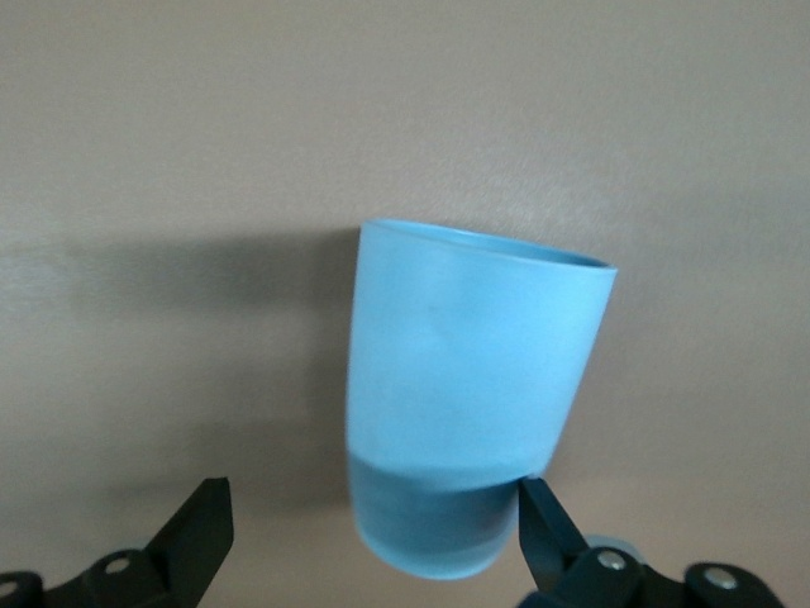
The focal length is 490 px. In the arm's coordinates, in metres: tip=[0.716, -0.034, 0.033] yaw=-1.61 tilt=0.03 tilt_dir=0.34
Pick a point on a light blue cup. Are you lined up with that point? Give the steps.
Light blue cup: at (473, 326)
Spot straight below the gripper: (375, 484)
Error right in the picture ≈ 0.030 m
Error up in the picture ≈ 0.056 m
Picture right, in the arm's axes = (cos(yaw), sin(yaw)) = (cos(-1.61), sin(-1.61)) = (-0.039, -0.999)
Picture up, in the arm's axes = (-sin(yaw), cos(yaw)) = (0.999, -0.039)
Move = error right * picture right + error up * picture up = 0.030 * (-0.039, -0.999) + 0.056 * (0.999, -0.039) = (0.055, -0.032) m
Target = tip + move = (0.716, -0.034) + (0.055, -0.032) = (0.771, -0.066) m
Distance to move = sqrt(0.055^2 + (-0.032)^2) = 0.064 m
Lined up (within 0.02 m)? 0.064 >= 0.02, so no
